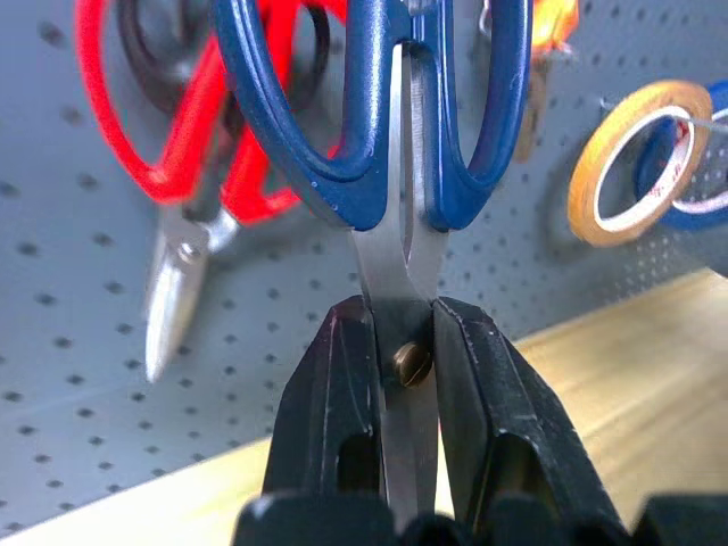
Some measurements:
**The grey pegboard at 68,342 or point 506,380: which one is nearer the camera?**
point 506,380

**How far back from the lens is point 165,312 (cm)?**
20.0 cm

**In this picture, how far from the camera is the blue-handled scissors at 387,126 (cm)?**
9.0 cm

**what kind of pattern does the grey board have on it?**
it's covered in evenly spaced rows of small dark holes.

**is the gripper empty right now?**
no, it's holding scissors

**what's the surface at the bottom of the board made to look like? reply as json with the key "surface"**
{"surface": "light wood"}

